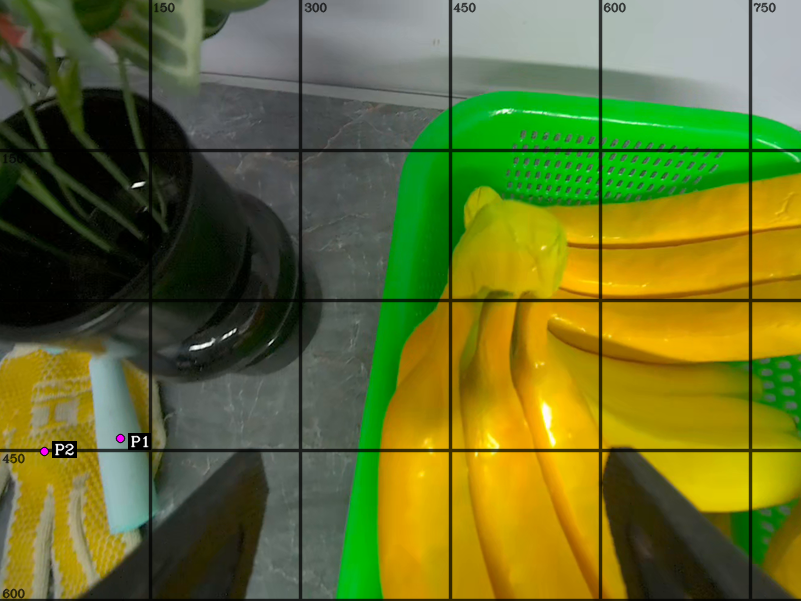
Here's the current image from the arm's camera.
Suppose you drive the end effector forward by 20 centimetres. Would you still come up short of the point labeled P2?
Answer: No
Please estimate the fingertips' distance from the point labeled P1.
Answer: 26.2 centimetres away.
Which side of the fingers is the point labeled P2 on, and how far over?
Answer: Around 25.4 centimetres left.
